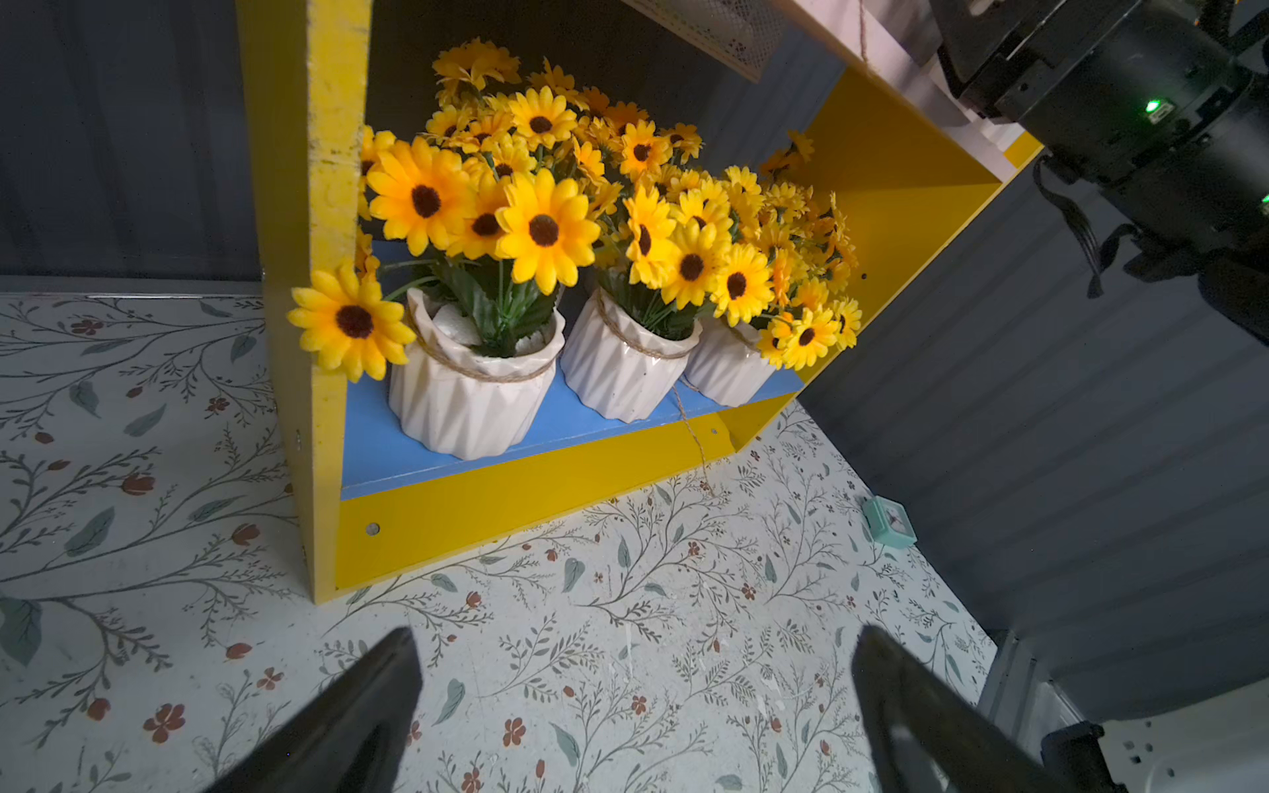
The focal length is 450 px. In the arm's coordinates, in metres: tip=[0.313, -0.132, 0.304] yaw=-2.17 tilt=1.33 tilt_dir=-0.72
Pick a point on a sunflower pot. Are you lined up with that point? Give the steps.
Sunflower pot: at (464, 400)
Where the gripper would land if it went straight down: below the picture
Error right in the picture ≈ -0.054 m
Error up in the picture ≈ 0.135 m
Picture right, in the arm's axes = (cos(yaw), sin(yaw)) = (cos(-2.17), sin(-2.17)) = (-0.564, -0.826)
Picture up, in the arm's axes = (-sin(yaw), cos(yaw)) = (0.826, -0.564)
Move = error right * picture right + error up * picture up = -0.054 * (-0.564, -0.826) + 0.135 * (0.826, -0.564) = (0.142, -0.032) m
New position = tip + move = (0.313, -0.132) + (0.142, -0.032) = (0.455, -0.164) m
Length of the move = sqrt(0.142^2 + (-0.032)^2) = 0.146 m
Lined up (within 0.02 m)? 0.146 >= 0.02, so no
